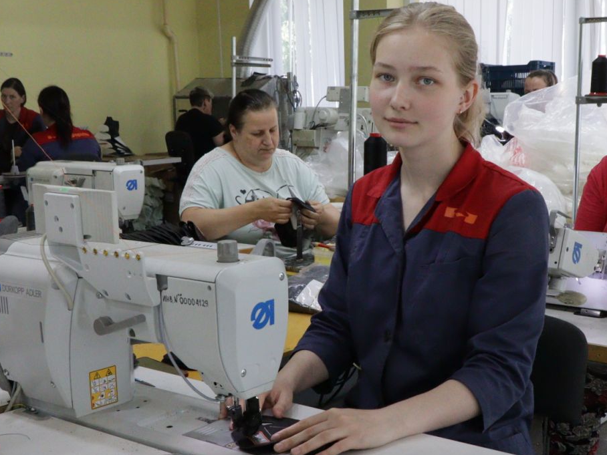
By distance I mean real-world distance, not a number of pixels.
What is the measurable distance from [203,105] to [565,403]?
20.0 feet

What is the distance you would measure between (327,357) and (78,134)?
3.74m

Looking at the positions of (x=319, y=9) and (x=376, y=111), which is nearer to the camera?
(x=376, y=111)

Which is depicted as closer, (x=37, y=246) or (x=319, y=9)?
(x=37, y=246)

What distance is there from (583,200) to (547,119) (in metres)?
1.46

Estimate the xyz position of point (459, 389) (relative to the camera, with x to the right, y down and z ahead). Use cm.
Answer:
(23, 24, 130)

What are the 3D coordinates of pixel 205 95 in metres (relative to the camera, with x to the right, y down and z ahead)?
(-0.81, -1.09, 7.46)

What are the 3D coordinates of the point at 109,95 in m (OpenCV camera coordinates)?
(-1.80, -1.23, 8.46)

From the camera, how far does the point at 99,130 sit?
7.98m

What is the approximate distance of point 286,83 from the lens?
18.9 ft

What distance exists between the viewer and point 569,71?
22.8ft

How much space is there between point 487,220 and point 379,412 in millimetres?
363

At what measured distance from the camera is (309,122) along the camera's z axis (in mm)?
4804

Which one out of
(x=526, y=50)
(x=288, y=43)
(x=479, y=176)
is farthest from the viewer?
(x=288, y=43)

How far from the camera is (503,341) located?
1.33 metres

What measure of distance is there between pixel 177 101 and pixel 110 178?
287 inches

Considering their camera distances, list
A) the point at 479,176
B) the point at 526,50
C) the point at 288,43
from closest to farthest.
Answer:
the point at 479,176
the point at 526,50
the point at 288,43

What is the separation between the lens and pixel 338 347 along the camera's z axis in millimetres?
1560

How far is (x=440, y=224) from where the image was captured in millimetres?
1430

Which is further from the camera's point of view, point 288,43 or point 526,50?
point 288,43

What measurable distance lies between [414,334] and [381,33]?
49 centimetres

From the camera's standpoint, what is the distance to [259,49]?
8.87 m

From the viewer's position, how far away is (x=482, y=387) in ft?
4.29
